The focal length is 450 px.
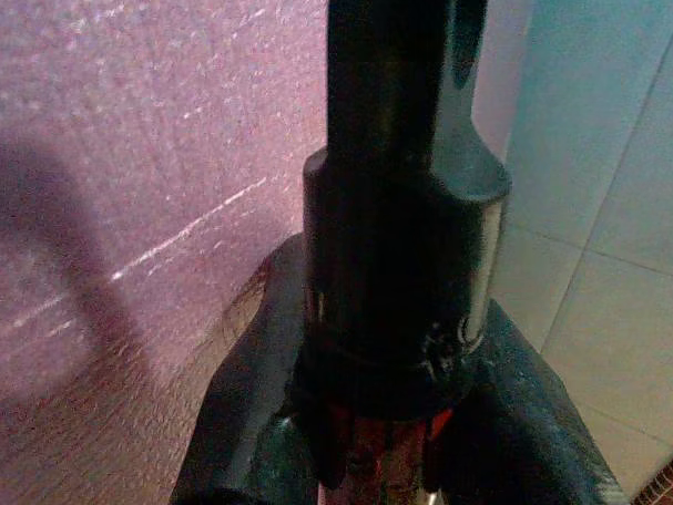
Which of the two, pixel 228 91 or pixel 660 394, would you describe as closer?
pixel 228 91

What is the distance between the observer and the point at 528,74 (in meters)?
0.376

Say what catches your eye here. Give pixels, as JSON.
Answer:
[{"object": "handle cap", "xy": [399, 278]}]

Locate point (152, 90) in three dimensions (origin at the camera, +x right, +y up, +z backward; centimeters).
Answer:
(-2.7, 2.4, -6.5)

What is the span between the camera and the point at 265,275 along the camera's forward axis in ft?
0.338

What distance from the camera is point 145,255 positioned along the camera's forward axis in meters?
0.073

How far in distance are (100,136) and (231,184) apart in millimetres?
27

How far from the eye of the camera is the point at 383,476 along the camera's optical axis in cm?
6.5

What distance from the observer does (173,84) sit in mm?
68

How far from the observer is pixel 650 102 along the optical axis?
0.341m

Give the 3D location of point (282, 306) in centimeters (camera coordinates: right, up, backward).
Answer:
(-0.9, -0.9, -7.3)

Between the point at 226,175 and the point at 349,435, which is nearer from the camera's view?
the point at 349,435

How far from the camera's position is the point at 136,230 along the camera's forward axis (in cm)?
7.0

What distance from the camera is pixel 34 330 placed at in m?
0.062

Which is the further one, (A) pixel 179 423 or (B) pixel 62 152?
(A) pixel 179 423

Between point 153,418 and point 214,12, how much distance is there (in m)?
0.076

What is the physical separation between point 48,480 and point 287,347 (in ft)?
0.164
